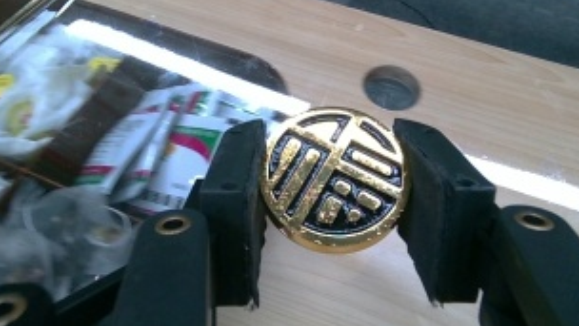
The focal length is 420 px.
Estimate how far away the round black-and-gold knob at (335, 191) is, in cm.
8.8
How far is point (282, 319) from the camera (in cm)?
24.6
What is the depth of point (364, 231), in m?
0.08
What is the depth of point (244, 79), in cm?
28.4
